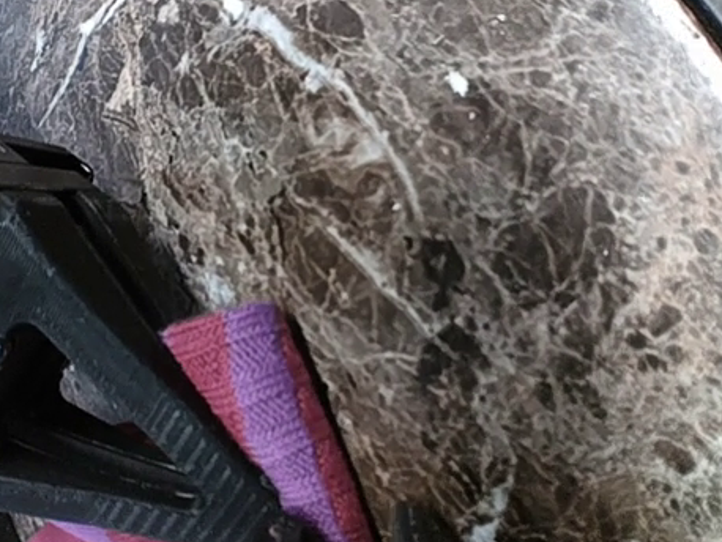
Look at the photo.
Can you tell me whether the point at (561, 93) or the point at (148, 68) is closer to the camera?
The point at (561, 93), I think.
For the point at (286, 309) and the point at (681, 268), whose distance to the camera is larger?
That's the point at (286, 309).
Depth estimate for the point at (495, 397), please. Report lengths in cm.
9 centimetres or so.
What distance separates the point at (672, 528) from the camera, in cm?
Depth: 7 centimetres.
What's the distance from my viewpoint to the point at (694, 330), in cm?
Its depth is about 7 centimetres.
